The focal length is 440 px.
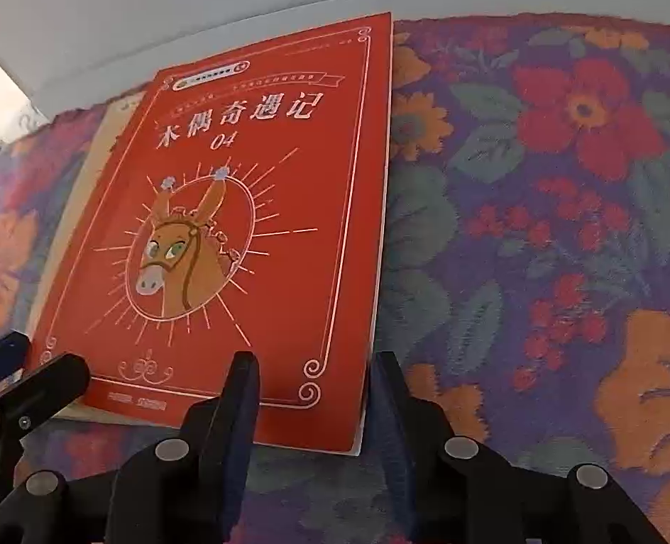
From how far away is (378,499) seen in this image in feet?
0.382

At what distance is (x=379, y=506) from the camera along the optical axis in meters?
0.115

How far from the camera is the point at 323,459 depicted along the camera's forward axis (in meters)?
0.127

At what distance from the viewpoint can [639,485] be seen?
0.092 m

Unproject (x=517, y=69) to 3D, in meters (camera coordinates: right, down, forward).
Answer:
(0.092, -0.098, 0.186)

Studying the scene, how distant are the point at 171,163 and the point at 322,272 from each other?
0.108 m

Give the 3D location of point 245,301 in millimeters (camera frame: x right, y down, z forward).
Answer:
(-31, 10, 151)

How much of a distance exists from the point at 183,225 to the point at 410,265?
0.097 metres

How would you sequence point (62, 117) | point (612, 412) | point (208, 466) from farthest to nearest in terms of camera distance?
point (62, 117) > point (612, 412) > point (208, 466)

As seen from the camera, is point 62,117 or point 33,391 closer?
point 33,391

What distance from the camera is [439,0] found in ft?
0.839

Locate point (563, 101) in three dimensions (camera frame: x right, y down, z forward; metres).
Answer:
(0.104, -0.075, 0.167)

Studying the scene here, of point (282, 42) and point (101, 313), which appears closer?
point (101, 313)

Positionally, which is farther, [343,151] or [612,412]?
[343,151]

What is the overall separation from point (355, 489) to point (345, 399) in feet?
0.094

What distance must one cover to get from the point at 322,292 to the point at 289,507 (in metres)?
0.071

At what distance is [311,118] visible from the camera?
0.184 meters

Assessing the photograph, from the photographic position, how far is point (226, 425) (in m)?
0.085

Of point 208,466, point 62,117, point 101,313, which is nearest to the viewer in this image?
point 208,466

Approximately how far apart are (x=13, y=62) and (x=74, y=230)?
0.427 meters

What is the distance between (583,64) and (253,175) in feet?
0.563

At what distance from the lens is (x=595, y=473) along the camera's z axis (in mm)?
67

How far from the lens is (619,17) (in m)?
0.193
